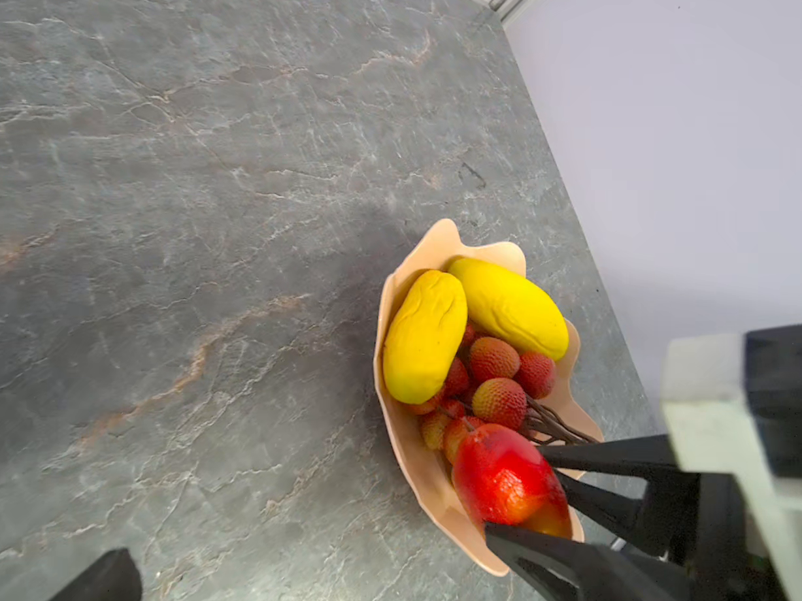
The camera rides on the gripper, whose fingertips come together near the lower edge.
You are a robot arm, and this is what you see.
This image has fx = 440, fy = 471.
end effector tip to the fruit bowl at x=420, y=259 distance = 11 inches.
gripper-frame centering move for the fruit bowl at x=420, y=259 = Right by 2 inches and down by 1 inch.
